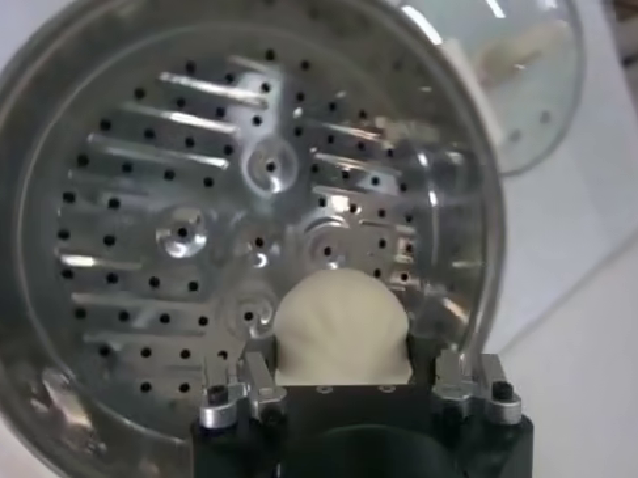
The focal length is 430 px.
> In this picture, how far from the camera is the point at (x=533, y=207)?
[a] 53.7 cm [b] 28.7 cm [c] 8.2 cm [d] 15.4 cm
a
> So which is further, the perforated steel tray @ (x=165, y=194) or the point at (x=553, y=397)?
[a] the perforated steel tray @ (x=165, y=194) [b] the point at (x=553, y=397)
b
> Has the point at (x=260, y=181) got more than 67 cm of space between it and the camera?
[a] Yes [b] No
b
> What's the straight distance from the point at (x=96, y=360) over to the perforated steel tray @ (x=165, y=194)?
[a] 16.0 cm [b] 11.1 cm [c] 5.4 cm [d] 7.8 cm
b
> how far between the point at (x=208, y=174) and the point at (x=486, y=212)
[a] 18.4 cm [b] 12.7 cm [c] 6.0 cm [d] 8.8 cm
a
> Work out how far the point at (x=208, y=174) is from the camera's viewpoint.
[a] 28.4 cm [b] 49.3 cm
a
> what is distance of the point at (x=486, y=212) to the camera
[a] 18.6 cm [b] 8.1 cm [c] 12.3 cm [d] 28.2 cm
d
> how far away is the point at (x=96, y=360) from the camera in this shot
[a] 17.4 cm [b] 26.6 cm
b
